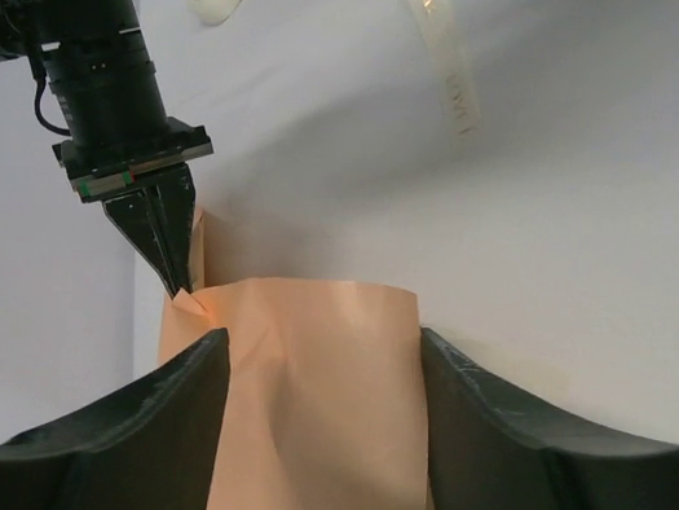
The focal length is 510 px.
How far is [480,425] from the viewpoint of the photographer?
3.30 inches

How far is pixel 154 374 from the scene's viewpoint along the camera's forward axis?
10.4 centimetres

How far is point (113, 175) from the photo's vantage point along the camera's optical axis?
0.905ft

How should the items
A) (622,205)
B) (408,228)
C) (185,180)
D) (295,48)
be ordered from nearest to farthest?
(622,205), (185,180), (408,228), (295,48)

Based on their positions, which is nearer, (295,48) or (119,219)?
(119,219)

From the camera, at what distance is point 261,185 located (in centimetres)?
48.3

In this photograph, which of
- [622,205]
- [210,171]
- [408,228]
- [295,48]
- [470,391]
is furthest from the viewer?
[210,171]

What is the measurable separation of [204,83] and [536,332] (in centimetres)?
46.4

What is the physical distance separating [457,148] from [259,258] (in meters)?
0.221

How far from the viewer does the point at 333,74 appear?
42.5 centimetres

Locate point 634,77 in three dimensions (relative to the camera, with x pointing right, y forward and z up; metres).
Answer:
(0.149, 0.261, 0.089)

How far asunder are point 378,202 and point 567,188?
136mm

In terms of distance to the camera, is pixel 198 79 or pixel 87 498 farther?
pixel 198 79

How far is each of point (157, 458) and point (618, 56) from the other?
0.289 meters

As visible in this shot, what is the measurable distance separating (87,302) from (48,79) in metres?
0.448

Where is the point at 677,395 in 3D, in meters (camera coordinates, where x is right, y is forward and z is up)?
(0.156, 0.232, -0.065)

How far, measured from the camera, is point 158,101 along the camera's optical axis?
0.968 feet

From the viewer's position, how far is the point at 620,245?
0.840 feet

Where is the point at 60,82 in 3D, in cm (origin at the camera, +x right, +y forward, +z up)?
(-15.0, 26.9, 9.3)

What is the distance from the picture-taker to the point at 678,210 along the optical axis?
24.0cm

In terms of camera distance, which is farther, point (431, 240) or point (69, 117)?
point (431, 240)

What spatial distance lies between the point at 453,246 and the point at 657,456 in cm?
28.7

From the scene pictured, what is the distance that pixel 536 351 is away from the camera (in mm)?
279
